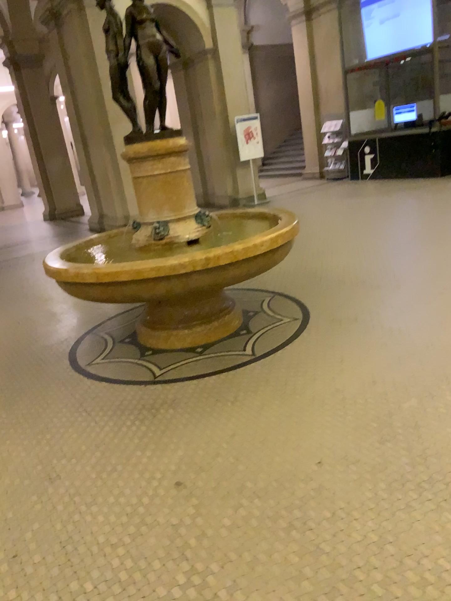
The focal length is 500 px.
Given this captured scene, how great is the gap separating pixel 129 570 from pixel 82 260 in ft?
6.99

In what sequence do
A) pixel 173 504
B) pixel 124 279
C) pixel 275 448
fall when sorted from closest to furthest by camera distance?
pixel 173 504
pixel 275 448
pixel 124 279

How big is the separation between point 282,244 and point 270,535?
2019 mm

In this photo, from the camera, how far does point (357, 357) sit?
3.15 meters

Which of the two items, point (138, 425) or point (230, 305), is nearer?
point (138, 425)

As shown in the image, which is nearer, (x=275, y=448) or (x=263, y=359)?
(x=275, y=448)

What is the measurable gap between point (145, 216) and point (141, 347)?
100 centimetres

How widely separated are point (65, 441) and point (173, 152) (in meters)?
2.07

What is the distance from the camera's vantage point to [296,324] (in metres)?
3.82

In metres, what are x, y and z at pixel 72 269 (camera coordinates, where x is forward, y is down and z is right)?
(3.25, -0.16, -0.99)

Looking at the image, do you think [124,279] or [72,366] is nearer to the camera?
[124,279]

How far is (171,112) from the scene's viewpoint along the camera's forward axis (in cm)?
360

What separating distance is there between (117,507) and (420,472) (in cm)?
129

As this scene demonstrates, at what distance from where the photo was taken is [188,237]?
3.70 m

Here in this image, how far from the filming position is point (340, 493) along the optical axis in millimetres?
2021

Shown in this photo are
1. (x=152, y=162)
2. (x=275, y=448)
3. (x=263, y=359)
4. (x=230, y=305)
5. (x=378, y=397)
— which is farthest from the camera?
(x=230, y=305)

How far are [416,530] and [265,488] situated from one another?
61 cm

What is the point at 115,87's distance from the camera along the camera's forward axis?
11.7 feet

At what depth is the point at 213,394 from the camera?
2.98m

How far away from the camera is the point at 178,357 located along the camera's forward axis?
3.54 m

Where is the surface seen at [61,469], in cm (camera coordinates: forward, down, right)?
(246, 87, -81)

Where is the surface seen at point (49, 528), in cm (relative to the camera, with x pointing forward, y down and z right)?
(208, 98, -73)

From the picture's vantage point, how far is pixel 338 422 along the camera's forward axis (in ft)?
8.20
